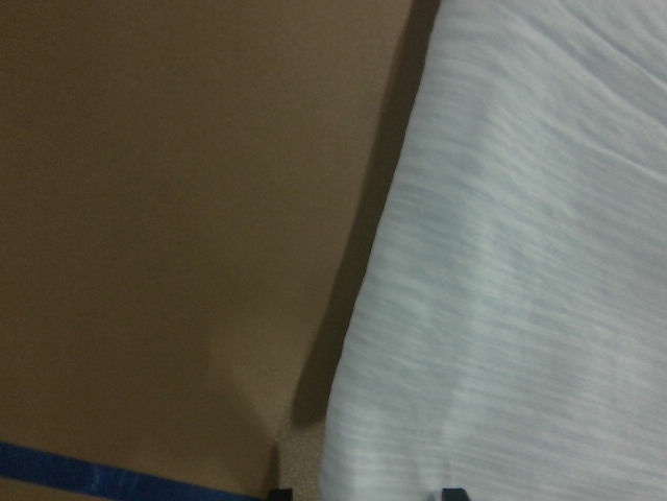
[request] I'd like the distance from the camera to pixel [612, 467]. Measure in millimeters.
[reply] 176 mm
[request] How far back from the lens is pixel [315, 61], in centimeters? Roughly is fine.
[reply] 14 cm
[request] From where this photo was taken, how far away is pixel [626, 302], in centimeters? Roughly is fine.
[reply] 17 cm
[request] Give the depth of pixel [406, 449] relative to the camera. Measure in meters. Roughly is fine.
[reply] 0.15 m
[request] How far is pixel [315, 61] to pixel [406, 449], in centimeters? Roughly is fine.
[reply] 12 cm
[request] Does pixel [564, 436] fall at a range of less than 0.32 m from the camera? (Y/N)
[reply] Y
